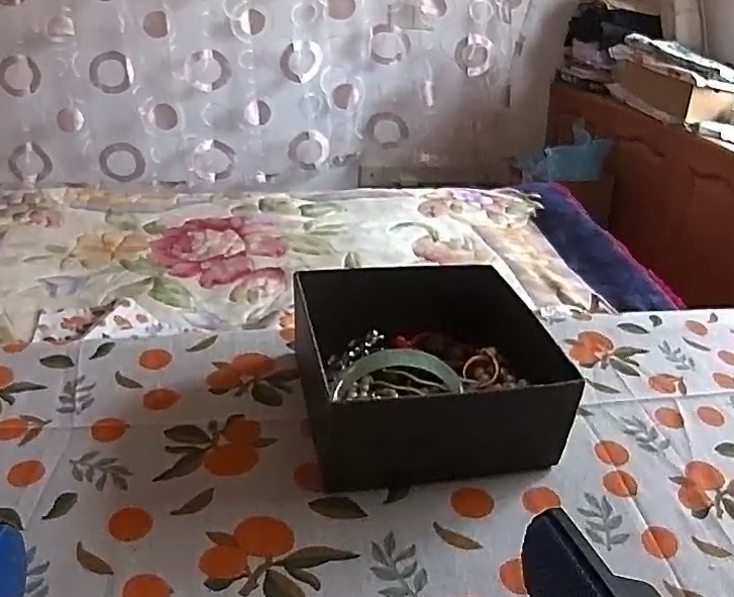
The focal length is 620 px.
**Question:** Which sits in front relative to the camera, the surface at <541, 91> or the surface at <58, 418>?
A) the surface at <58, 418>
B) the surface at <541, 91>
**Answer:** A

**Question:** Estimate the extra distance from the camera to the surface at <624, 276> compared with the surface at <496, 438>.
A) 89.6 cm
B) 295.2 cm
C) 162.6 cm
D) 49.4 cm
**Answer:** A

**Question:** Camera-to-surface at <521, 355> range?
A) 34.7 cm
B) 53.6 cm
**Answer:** A

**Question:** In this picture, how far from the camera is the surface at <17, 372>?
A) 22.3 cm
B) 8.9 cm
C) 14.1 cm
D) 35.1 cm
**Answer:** D

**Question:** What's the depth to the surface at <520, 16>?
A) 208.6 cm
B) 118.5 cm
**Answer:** A

